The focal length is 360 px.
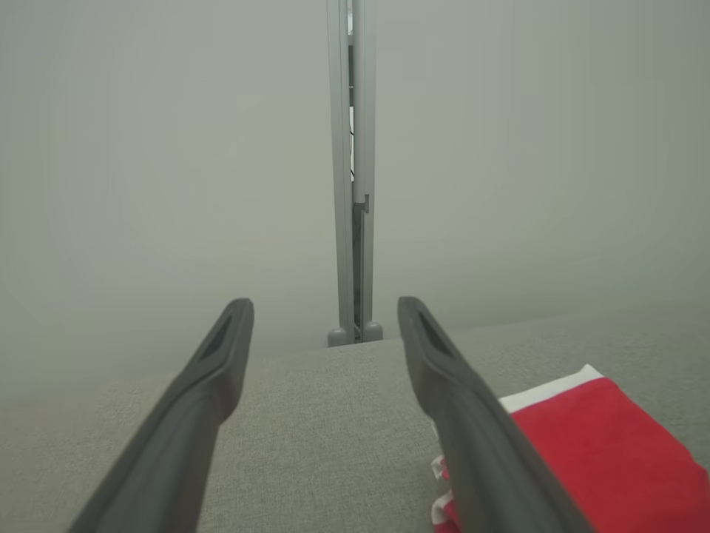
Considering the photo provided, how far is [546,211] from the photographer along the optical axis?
29.36 inches

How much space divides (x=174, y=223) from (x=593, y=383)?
0.602 metres

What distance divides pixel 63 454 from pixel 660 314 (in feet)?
2.344

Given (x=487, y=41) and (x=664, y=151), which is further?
(x=664, y=151)

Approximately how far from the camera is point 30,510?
0.222 metres

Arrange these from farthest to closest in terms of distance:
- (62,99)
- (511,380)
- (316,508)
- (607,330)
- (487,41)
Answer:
(487,41)
(62,99)
(607,330)
(511,380)
(316,508)

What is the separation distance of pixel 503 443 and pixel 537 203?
0.767 metres

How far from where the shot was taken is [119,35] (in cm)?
50.2

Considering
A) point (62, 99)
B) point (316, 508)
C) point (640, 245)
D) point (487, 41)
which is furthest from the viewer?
point (640, 245)

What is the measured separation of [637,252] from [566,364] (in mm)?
608

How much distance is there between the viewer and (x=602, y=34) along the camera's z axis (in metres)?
0.655

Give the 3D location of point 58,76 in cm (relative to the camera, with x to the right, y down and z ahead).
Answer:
(-43.1, -27.8, 49.8)

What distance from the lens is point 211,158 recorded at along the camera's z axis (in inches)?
22.89

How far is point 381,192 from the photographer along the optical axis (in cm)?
67.4

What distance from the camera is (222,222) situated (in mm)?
616

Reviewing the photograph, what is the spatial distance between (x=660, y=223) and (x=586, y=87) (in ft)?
1.160

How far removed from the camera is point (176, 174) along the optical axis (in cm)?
57.7

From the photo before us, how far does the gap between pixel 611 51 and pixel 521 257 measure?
393mm

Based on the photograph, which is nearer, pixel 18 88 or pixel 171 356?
pixel 18 88

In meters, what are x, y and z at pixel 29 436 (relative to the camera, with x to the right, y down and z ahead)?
(-0.294, 0.154, 0.295)

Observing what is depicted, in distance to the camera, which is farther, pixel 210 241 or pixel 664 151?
pixel 664 151

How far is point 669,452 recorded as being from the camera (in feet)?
0.637

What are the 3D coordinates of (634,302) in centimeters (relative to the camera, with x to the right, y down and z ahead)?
(64.7, 8.3, 86.2)
